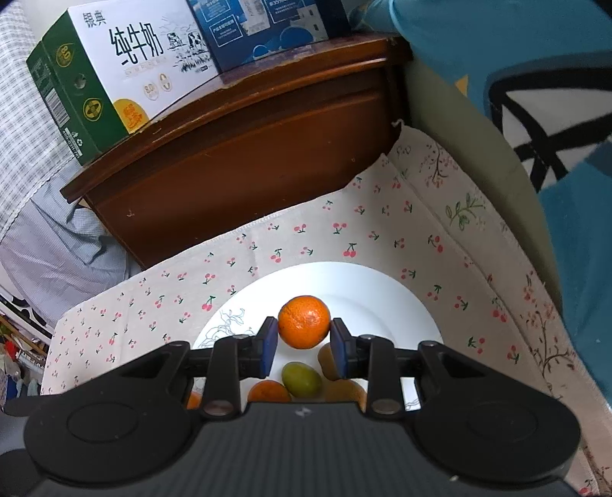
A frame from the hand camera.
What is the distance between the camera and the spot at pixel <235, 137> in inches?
About 11.5in.
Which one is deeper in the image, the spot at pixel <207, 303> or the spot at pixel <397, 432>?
The spot at pixel <207, 303>.
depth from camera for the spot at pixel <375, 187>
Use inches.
About 11.8in.
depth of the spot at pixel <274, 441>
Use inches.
About 1.8in.
